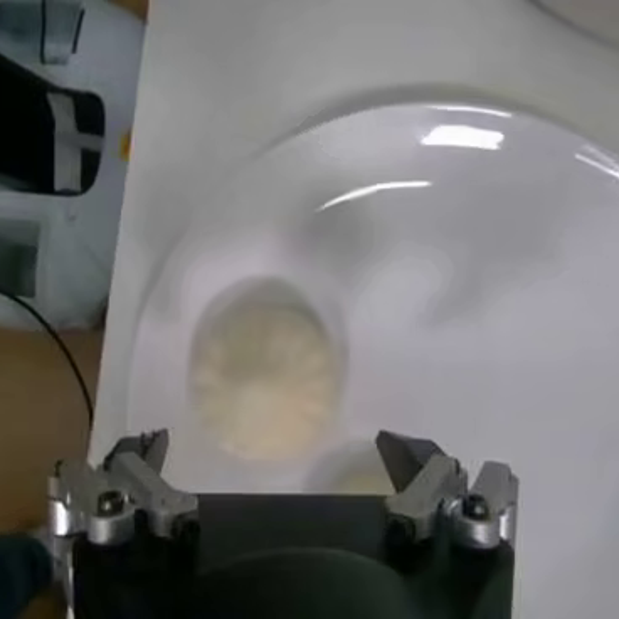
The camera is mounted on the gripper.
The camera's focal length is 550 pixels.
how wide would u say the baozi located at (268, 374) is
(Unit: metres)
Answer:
I'd estimate 0.085m.
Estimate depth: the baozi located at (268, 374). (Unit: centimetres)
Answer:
It's about 31.1cm away.
